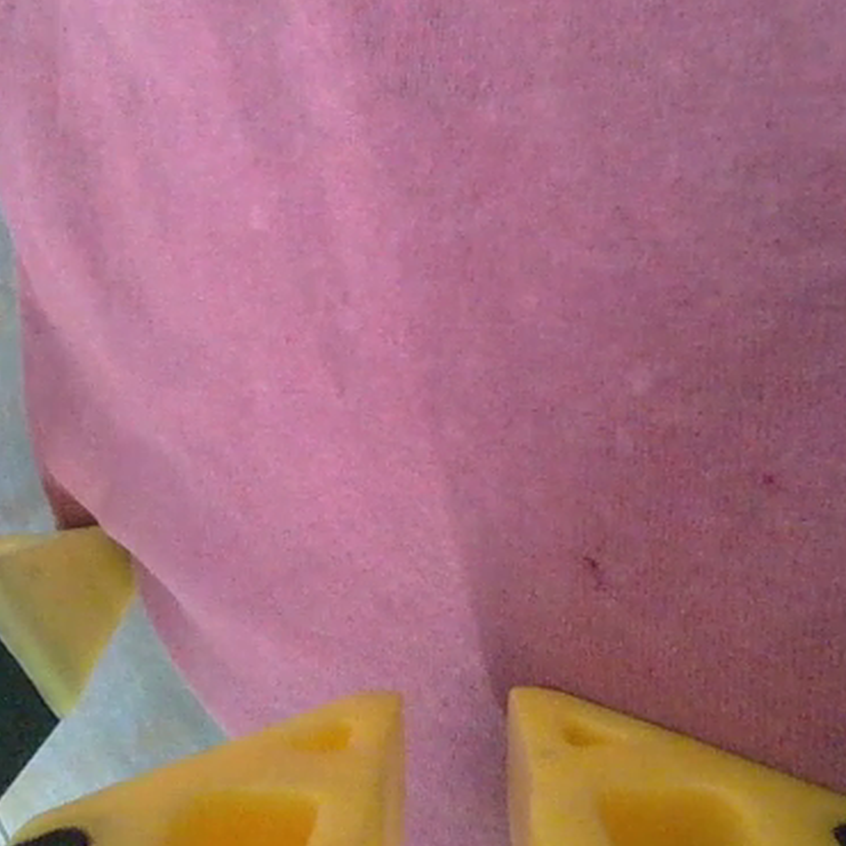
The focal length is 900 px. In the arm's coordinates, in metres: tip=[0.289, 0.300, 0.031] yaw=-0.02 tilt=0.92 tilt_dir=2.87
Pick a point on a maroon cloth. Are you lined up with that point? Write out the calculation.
Maroon cloth: pixel (600, 277)
Going straight down, the gripper lands at: (526, 698)
Error right in the image: about 0.008 m
Error up in the image: about 0.047 m
Image right, in the arm's axes = (cos(yaw), sin(yaw)) = (cos(-0.02), sin(-0.02)) = (1.000, -0.020)
Image up, in the arm's axes = (-sin(yaw), cos(yaw)) = (0.020, 1.000)
Move = error right * image right + error up * image up = 0.008 * (1.000, -0.020) + 0.047 * (0.020, 1.000) = (0.009, 0.047) m
Target = tip + move = (0.289, 0.300) + (0.009, 0.047) = (0.298, 0.347) m
Distance to move = sqrt(0.009^2 + 0.047^2) = 0.048 m
Lined up (within 0.02 m)? 0.048 >= 0.02, so no
